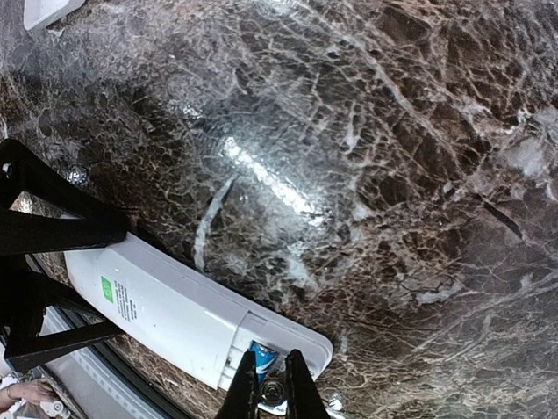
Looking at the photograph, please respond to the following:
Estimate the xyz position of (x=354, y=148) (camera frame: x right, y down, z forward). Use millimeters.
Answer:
(21, -16, 79)

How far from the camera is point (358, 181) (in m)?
0.082

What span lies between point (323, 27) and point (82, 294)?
167 mm

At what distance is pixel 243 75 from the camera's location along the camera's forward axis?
0.082 meters

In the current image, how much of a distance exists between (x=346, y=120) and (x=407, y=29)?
0.099 ft

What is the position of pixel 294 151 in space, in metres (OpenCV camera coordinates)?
(0.004, -0.017, 0.086)

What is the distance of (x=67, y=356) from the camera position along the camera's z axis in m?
0.261

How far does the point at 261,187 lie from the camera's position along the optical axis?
0.094 meters

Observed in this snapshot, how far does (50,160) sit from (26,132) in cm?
3.6

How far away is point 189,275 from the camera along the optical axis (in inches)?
4.30

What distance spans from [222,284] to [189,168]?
0.047 metres

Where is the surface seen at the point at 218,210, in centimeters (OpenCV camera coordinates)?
(-2.1, 0.0, 10.3)

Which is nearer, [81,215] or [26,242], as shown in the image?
[26,242]

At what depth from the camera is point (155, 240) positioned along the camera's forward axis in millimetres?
122

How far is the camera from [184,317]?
105mm

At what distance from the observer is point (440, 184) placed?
7.4 centimetres

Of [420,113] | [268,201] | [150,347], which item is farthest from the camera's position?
[150,347]

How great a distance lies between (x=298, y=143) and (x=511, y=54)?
0.215 ft

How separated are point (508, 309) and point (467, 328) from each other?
0.053 ft

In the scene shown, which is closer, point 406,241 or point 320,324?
point 406,241

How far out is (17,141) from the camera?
106mm

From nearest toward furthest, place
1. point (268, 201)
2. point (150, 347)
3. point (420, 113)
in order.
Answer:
point (420, 113) < point (268, 201) < point (150, 347)

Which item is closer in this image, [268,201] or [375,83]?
[375,83]
